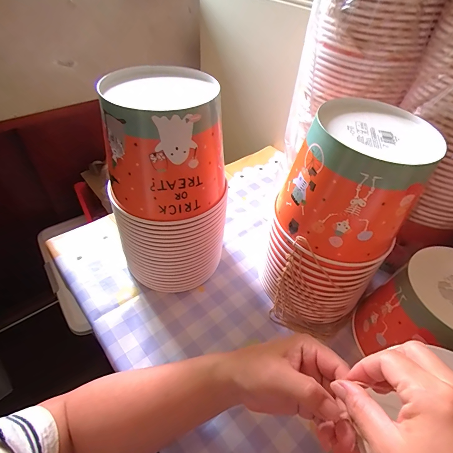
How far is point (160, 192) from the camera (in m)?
0.351
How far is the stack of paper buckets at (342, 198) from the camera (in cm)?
39.5
